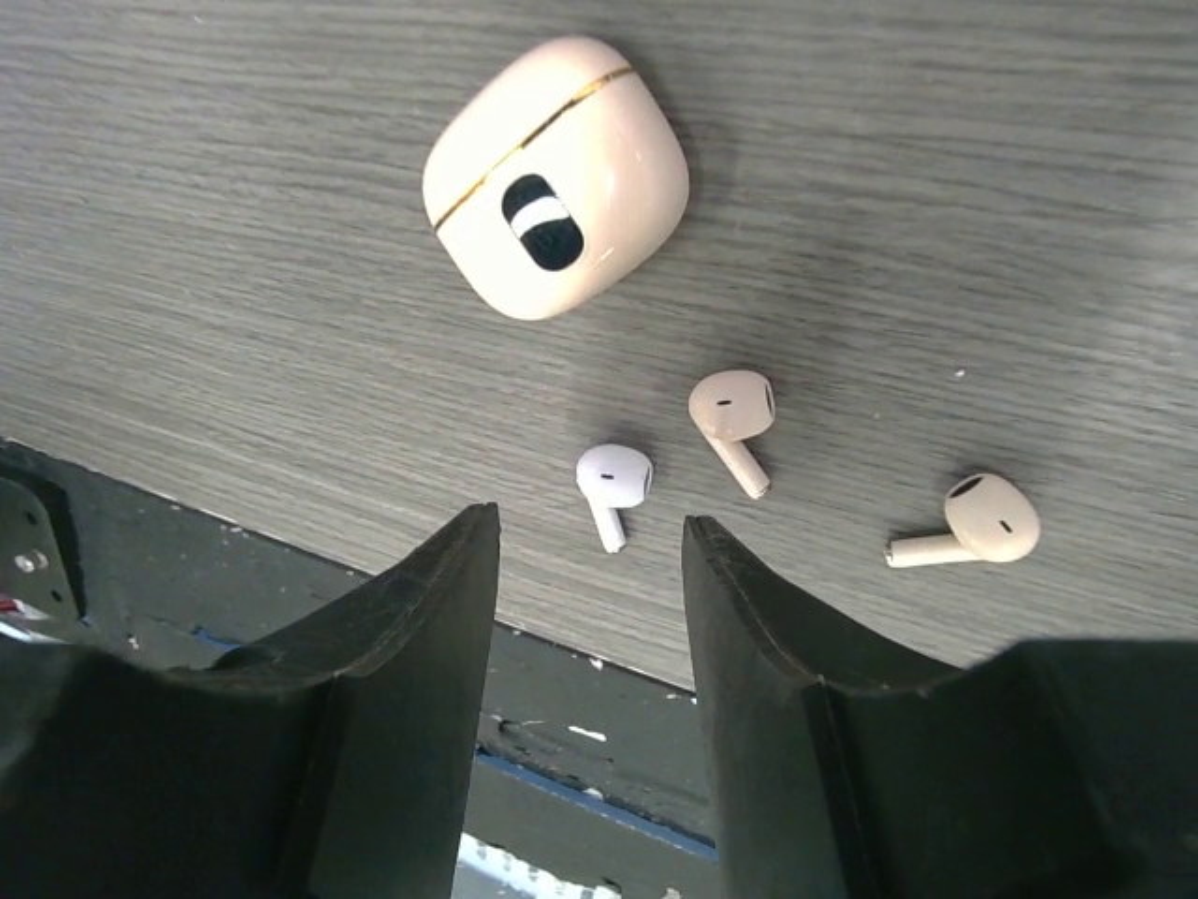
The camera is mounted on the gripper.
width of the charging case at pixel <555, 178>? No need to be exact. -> 5 cm
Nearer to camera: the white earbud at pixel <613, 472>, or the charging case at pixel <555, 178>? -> The charging case
